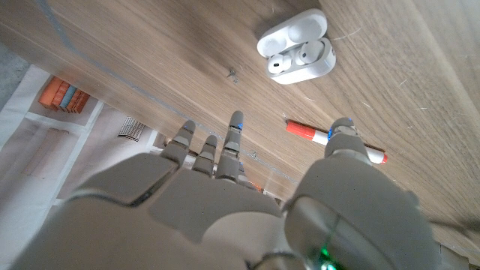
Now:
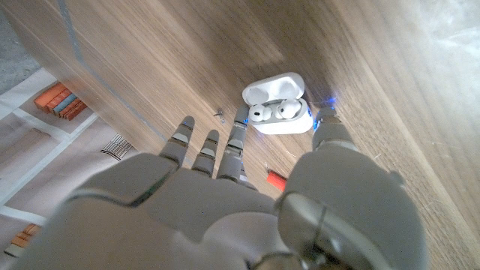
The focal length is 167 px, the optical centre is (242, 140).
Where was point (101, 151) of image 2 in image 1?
[118, 136]
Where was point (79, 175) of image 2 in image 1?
[107, 161]
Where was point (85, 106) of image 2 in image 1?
[88, 96]
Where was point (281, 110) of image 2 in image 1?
[303, 55]
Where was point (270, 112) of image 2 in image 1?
[289, 60]
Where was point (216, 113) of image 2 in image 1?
[228, 74]
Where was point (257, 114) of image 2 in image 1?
[276, 65]
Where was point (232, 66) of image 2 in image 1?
[240, 16]
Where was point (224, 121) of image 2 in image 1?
[237, 80]
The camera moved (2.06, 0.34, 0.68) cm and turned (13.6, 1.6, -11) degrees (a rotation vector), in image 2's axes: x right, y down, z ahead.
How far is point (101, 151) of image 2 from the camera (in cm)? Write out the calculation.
Same point in image 1: (118, 136)
Lens distortion: small
Corrected for the turn = (118, 136) rotated by (-13.6, -1.6, 11) degrees = (109, 151)
Disparity in x = 109 − 101 = 8 px, too small to triangulate
Depth ≈ 53.3 cm
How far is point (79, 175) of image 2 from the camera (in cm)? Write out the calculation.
Same point in image 1: (107, 161)
Lens distortion: small
Corrected for the turn = (107, 161) rotated by (-13.6, -1.6, 11) degrees = (88, 175)
Disparity in x = 88 − 79 = 9 px, too small to triangulate
Depth ≈ 49.4 cm
